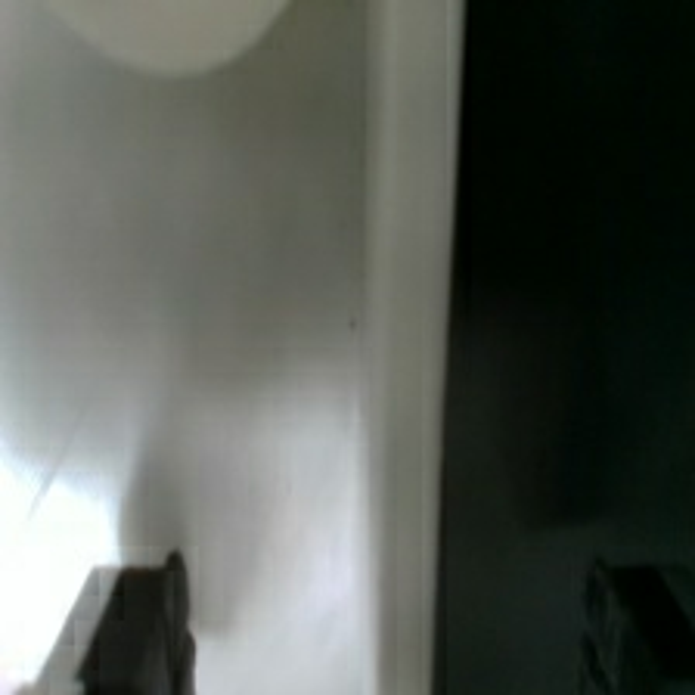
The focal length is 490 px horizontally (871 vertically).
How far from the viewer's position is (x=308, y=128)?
81mm

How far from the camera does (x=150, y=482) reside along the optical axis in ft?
0.310

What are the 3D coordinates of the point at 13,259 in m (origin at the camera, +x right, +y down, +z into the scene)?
(-0.058, -0.008, 0.084)

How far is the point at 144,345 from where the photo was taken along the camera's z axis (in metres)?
0.089

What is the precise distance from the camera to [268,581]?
99 mm

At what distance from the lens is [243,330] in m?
0.089

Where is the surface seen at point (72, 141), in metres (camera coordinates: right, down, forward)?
(-0.046, -0.018, 0.080)

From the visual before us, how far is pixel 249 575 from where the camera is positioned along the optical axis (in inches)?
3.89

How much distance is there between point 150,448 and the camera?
0.093 metres

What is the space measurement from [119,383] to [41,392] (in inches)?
0.56

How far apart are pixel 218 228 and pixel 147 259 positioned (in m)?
0.013

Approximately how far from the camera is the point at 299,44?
0.259 feet

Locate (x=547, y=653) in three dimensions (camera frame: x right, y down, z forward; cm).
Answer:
(4.3, 3.8, 10.8)

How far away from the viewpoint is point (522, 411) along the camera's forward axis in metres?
0.095

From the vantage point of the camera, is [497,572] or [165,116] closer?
[165,116]

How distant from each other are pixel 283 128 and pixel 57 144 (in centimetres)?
3.7
